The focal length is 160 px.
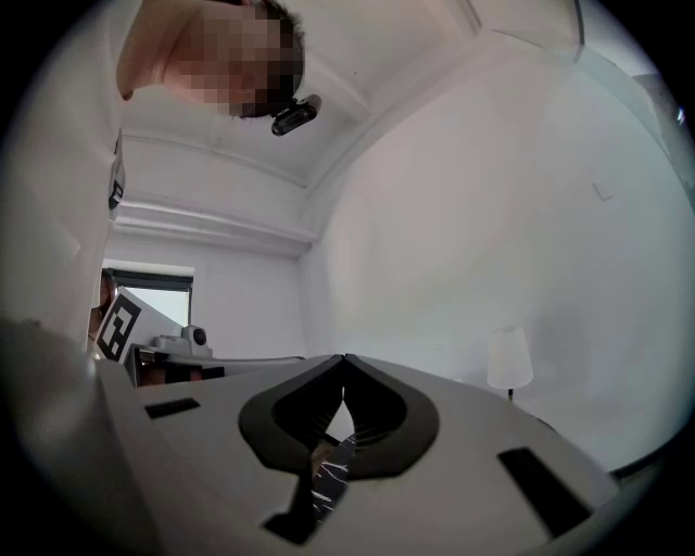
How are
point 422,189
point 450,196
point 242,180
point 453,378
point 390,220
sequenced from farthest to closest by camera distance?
1. point 242,180
2. point 390,220
3. point 422,189
4. point 450,196
5. point 453,378

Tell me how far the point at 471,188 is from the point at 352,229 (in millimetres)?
844

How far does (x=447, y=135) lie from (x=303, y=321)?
197.1 cm

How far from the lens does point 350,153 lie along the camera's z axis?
1388mm

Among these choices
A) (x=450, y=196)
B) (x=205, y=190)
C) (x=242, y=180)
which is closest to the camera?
(x=450, y=196)

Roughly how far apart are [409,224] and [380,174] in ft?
1.625

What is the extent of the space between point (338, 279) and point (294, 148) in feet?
6.058

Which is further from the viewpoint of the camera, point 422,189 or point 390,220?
point 390,220

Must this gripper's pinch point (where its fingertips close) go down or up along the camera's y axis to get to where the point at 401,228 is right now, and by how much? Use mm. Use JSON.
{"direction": "up", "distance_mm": 341}

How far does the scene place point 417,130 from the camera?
34.01 inches

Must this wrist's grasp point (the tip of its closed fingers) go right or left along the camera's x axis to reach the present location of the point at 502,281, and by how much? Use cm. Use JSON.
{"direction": "right", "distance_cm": 66.4}

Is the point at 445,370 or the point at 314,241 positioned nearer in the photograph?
the point at 445,370

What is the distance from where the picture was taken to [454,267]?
0.715m

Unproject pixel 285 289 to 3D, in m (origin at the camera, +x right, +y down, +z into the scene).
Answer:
(-0.670, 0.138, 1.655)

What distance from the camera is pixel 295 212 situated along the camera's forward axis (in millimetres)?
1952

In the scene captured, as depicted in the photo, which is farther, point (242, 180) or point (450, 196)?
point (242, 180)

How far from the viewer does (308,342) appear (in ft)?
5.157

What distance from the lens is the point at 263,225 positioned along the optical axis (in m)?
1.223

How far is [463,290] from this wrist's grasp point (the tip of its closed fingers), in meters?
0.786

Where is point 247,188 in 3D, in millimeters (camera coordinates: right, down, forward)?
(-1186, -1025, 1600)

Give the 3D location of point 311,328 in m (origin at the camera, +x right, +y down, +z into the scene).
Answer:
(-0.374, 0.518, 1.562)

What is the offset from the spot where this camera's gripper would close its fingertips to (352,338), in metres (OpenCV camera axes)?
(0.033, 0.403, 1.055)

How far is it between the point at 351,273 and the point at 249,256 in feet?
3.464

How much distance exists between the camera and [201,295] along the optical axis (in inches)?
43.37

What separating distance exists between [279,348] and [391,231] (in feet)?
4.613

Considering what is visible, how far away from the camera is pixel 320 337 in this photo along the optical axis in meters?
1.438

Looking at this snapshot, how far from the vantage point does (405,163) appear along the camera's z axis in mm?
934
